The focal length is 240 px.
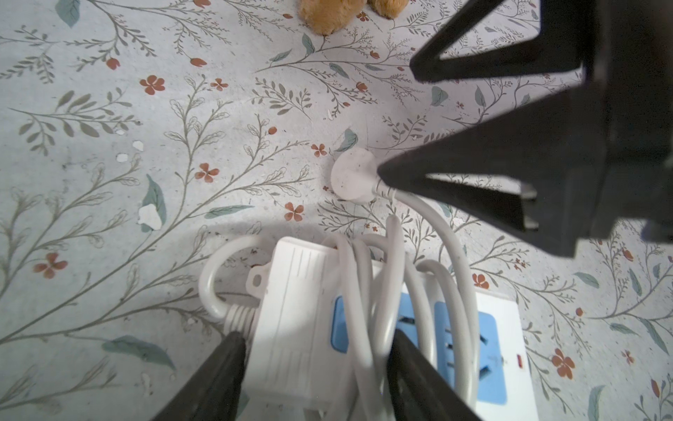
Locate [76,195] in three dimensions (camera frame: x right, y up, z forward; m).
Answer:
(-0.134, 0.006, 0.130)

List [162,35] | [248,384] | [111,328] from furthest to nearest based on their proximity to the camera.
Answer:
[162,35]
[111,328]
[248,384]

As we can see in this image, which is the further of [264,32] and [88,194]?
[264,32]

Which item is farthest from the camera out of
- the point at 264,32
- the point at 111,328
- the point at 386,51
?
the point at 386,51

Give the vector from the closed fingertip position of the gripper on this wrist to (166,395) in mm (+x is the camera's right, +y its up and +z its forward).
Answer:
(-69, -29, 11)

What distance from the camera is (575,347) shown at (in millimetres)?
169

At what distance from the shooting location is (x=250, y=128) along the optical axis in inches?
6.83

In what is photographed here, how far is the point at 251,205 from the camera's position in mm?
152

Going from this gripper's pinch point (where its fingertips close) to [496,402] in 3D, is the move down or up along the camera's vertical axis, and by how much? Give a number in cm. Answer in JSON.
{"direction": "down", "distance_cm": 2.5}

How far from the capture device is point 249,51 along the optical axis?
20.0 cm

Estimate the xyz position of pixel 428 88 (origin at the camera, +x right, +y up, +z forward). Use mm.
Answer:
(109, 113, 238)

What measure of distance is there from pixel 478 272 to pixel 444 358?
0.105 meters

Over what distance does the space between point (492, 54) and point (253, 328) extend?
0.174 metres

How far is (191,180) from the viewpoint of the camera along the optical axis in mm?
149

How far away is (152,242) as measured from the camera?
0.131 metres

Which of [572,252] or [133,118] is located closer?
[572,252]

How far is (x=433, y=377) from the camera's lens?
0.218 feet

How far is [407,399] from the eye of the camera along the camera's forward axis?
0.241 feet

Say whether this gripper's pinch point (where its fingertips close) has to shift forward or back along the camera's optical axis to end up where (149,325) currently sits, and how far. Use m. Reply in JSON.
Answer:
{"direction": "forward", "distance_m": 0.021}

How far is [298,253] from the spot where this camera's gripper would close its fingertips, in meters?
0.034

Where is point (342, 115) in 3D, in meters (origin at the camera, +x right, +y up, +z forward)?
(0.018, 0.073, 0.200)

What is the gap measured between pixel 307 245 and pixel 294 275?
13 millimetres

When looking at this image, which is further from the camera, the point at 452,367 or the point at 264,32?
the point at 264,32

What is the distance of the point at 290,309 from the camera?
0.092 m

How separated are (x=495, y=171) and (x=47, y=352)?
0.196 meters

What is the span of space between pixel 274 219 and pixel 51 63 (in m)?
0.175

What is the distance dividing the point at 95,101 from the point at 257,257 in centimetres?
14.3
